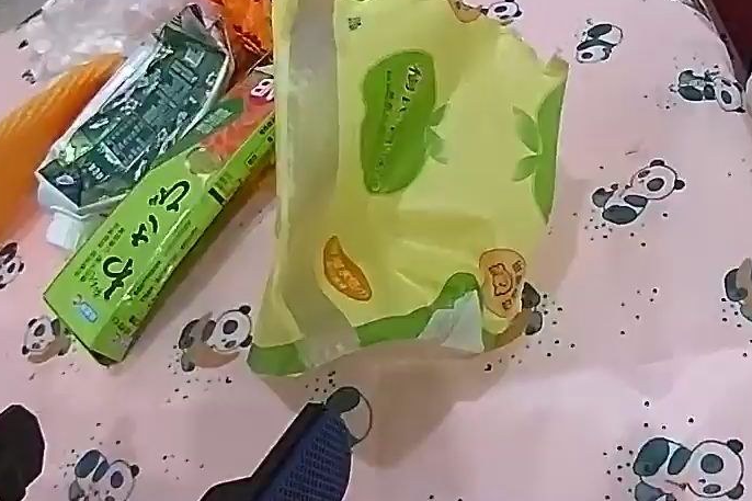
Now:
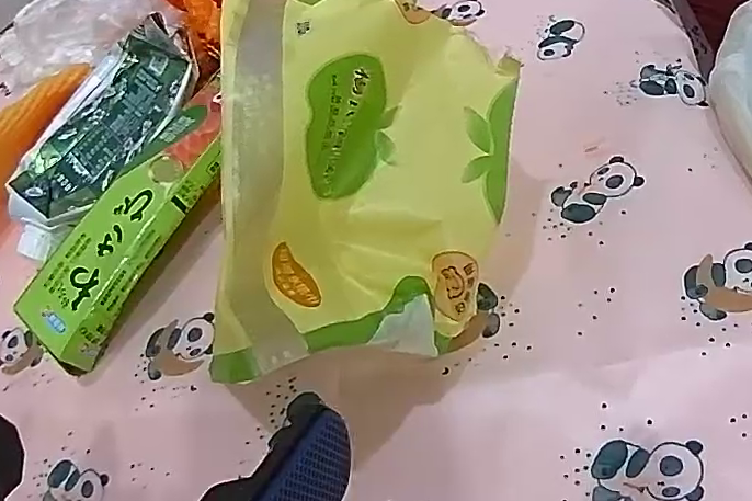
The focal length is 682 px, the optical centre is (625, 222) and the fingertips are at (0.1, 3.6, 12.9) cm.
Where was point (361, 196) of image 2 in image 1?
[410, 192]
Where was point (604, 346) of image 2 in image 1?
[645, 346]
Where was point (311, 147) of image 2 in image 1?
[365, 142]
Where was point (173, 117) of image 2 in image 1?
[210, 109]
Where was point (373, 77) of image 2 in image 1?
[425, 74]
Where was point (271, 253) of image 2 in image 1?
[322, 247]
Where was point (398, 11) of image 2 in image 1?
[449, 9]
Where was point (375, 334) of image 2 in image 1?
[424, 329]
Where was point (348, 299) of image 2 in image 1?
[397, 294]
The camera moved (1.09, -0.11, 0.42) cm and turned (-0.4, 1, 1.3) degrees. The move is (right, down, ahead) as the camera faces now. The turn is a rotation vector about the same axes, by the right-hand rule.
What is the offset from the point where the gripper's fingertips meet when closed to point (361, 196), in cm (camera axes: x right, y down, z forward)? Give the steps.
In image 1: (410, 192)
Lens distortion: too large to triangulate
Estimated depth ≈ 19.5 cm
Right of the camera ≈ -8.0 cm
Down from the camera ≈ -0.8 cm
From the fingertips = (right, down, depth) − fingertips = (-8.0, -0.8, 19.5) − (0.1, 3.6, 12.9) = (-8.1, -4.4, 6.6) cm
Between the fingers? no
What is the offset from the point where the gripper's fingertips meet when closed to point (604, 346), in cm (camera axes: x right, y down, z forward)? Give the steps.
In image 1: (645, 346)
Lens distortion: small
Corrected for the turn = (645, 346) rotated by (0.4, -1, -1.3) degrees = (636, 341)
Disparity in x = 636 − 604 = 32 px
Pixels from centre = 636 − 625 = 11 px
Depth = (focal length × move right − pixels from centre × move ahead) / disparity = (682 × 1.09 − 11 × 0.42) / 32 = (743.38 − 4.62) / 32 = 738.76 / 32 = 23.1 cm
Right of the camera = (x − centre x) × depth / focal length = (604 − 625) × 23.1 / 682 = -0.7 cm
Down from the camera = (y − centre y) × depth / focal length = (346 − 222) × 23.1 / 682 = 4.2 cm
From the fingertips = (right, down, depth) − fingertips = (-0.7, 4.2, 23.1) − (0.1, 3.6, 12.9) = (-0.8, 0.6, 10.2) cm
Between the fingers? no
